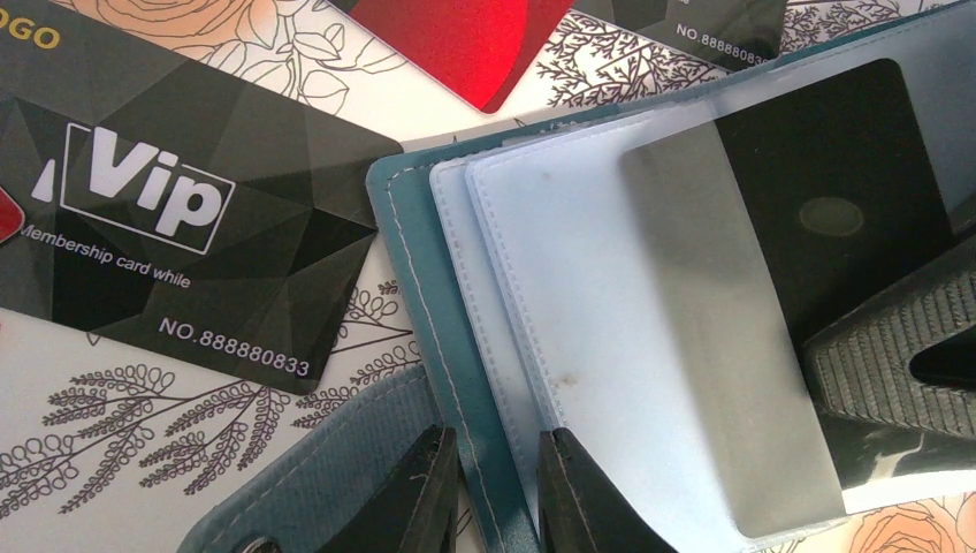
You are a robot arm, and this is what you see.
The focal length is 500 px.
<question>To crop away whatever lies beyond the black VIP card at (x=184, y=250), on the side opposite the red card at (x=472, y=40), which edge of the image would you trim, right or left? Format: JSON</question>
<answer>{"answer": "left"}</answer>
<question>To crop away whatever lies beyond the red card at (x=472, y=40), on the side opposite the black VIP card at (x=184, y=250), which edge of the image would you trim, left or right? Format: JSON</question>
<answer>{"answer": "right"}</answer>
<question>Using screen coordinates where y increases downward, is the dy needed to move a cursor from the red card at (x=472, y=40) to the black VIP card at (x=184, y=250) positive or negative? Format: JSON</question>
<answer>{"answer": "positive"}</answer>
